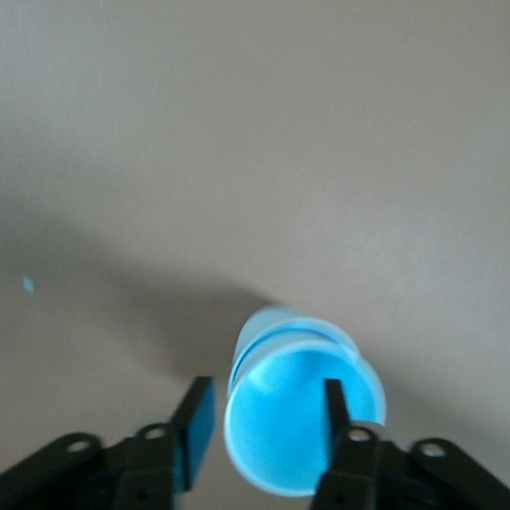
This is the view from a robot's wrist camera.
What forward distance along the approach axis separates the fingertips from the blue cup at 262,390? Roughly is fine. Around 8 centimetres to go.
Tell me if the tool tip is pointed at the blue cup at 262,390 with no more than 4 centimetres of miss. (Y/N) Y.
